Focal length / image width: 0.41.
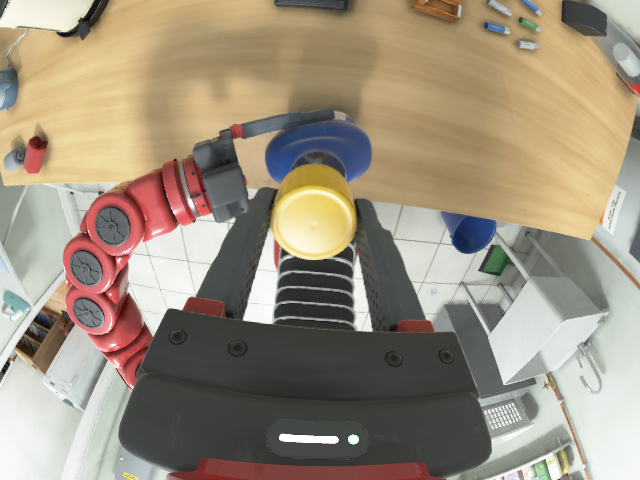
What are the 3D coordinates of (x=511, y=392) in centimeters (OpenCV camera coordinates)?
(126.4, 100.6, 121.2)

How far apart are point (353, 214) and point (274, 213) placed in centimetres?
4.2

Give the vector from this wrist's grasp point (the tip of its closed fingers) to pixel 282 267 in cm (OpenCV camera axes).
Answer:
(-15.9, 14.2, 96.4)

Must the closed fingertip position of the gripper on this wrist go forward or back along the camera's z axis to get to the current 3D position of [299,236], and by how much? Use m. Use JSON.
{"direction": "back", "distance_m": 0.018}

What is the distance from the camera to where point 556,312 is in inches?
33.08

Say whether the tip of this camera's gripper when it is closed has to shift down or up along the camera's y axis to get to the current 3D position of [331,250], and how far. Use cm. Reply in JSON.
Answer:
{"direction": "down", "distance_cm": 2.9}

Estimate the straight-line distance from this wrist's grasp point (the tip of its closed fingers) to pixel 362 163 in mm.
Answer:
96

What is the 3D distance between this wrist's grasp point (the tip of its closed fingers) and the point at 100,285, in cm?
23.3

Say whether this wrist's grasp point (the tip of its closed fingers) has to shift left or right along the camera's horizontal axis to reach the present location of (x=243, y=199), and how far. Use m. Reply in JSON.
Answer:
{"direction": "left", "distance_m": 0.073}

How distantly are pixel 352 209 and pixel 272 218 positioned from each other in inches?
1.71

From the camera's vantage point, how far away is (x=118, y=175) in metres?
0.426

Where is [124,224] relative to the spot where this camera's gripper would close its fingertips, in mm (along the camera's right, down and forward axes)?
(-174, 9, 27)

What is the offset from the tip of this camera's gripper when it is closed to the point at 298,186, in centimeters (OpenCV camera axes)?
(-0.7, -0.5, -3.4)

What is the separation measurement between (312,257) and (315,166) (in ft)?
0.182

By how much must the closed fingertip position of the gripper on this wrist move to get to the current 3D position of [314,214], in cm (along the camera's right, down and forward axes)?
(0.1, 0.9, -2.6)

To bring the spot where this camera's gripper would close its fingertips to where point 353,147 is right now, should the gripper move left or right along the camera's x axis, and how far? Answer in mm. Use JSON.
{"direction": "right", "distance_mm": 33}

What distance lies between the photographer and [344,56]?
1.090ft

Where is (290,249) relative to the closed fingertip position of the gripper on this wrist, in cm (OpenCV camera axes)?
(-1.4, 2.8, -1.4)

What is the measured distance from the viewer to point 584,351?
0.900m

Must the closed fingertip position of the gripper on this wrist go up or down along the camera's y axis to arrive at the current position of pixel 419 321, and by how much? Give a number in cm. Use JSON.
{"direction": "down", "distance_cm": 5.0}
